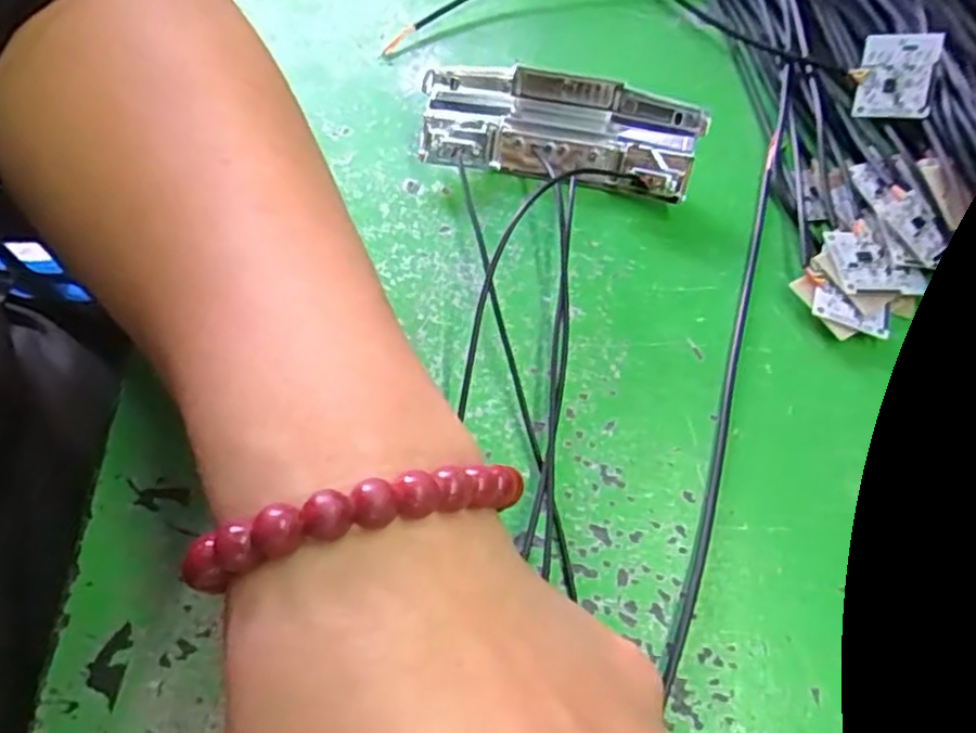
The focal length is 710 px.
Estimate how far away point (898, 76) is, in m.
0.262
